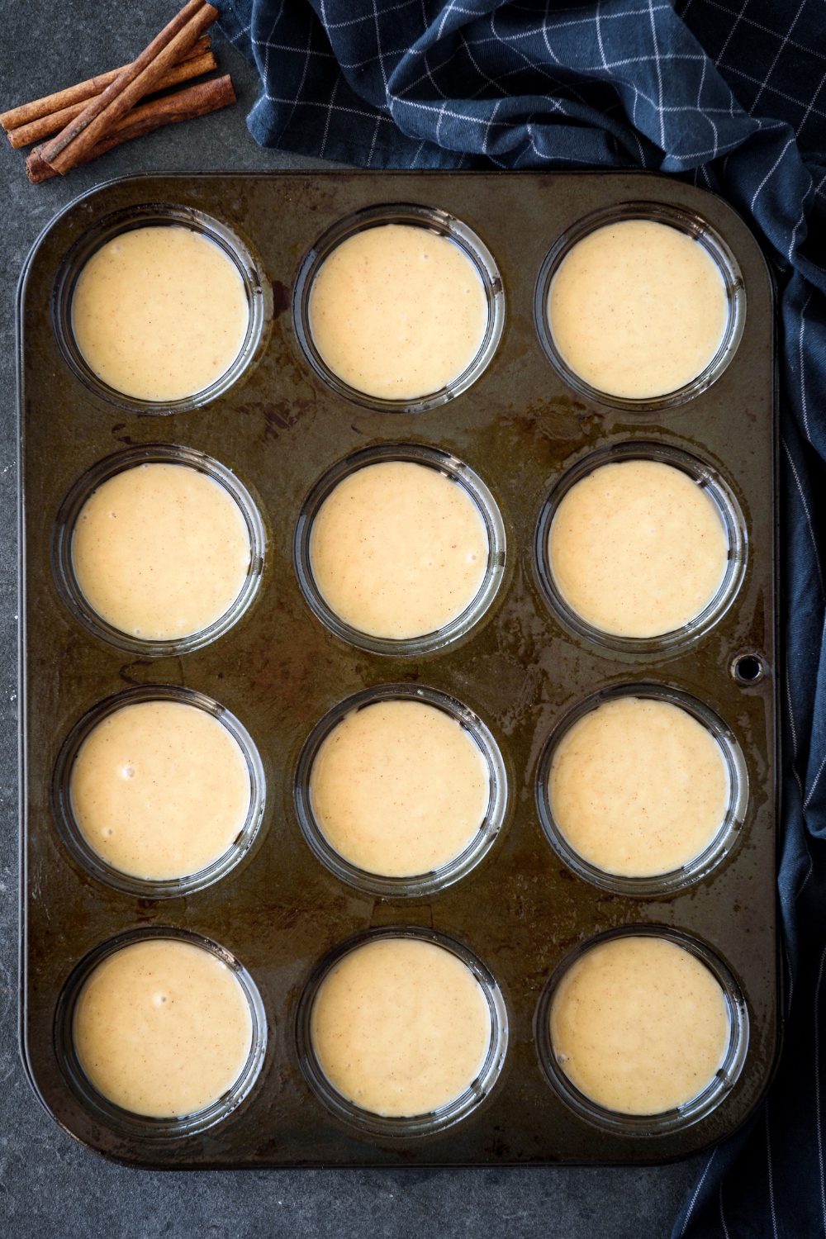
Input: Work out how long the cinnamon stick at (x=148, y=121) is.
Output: 0.083 m
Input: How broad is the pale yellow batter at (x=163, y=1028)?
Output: 0.063 m
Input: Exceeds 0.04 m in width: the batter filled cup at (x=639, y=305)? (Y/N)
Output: Y
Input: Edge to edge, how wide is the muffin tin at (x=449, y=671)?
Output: 0.259 m
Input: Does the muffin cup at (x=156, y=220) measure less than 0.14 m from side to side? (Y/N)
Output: Y
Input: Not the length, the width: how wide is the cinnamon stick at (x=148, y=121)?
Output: 0.010 m
